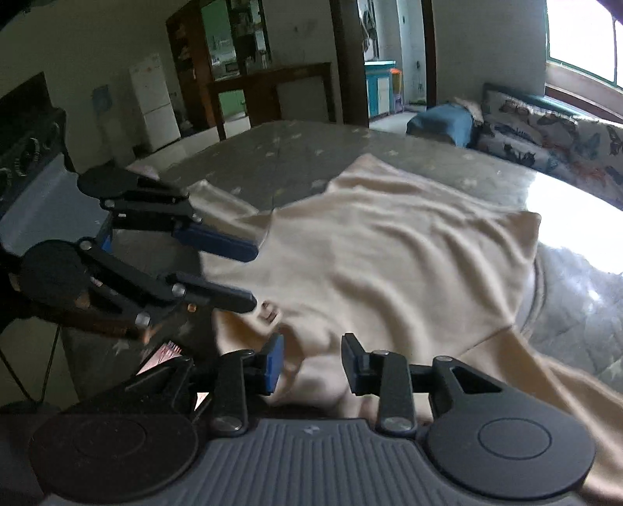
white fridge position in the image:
(155, 101)
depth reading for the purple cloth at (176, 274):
purple cloth not visible
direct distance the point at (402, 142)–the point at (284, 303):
46.9 cm
